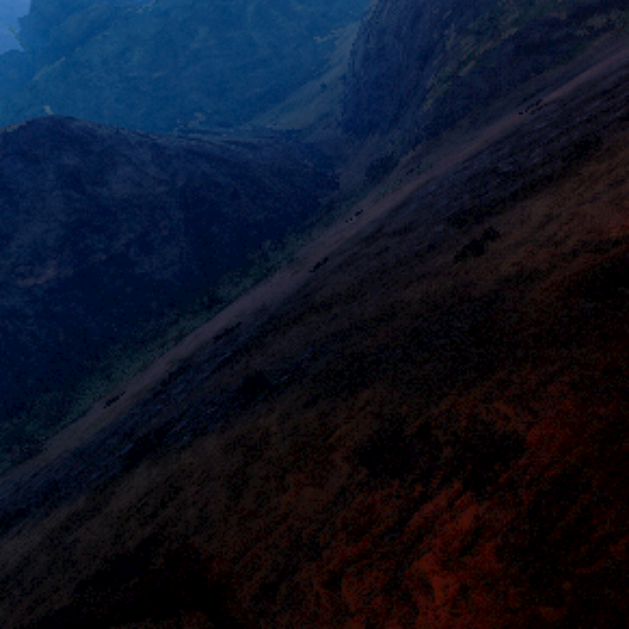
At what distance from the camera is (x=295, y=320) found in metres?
11.6

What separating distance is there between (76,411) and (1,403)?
5.70 meters

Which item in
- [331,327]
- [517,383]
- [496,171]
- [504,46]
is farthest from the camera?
[504,46]

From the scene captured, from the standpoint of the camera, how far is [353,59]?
40884 mm

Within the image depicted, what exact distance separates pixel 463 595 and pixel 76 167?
28.9m

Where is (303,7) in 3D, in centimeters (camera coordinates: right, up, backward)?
(-37, 2495, -6335)

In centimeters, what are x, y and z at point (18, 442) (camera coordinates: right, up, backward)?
(-838, -381, -2047)

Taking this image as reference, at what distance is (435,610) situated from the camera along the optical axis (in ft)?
9.25

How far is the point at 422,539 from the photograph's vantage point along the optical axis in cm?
342

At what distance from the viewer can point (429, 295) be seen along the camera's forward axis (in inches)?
309

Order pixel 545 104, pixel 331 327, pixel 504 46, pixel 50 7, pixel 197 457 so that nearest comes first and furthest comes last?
pixel 197 457
pixel 331 327
pixel 545 104
pixel 504 46
pixel 50 7

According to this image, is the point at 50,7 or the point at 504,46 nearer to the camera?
the point at 504,46

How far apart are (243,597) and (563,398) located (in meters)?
2.25

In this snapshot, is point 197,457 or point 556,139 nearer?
point 197,457

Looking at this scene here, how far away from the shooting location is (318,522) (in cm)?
434

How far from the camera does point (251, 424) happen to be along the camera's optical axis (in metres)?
7.43

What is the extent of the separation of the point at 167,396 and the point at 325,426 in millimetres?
7308

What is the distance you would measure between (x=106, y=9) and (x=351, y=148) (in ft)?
130

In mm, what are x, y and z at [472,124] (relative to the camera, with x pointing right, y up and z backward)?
(5055, 5743, -22429)

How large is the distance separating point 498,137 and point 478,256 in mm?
10131

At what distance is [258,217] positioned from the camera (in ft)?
93.4

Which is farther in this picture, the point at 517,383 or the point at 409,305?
the point at 409,305

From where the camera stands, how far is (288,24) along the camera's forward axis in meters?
62.0
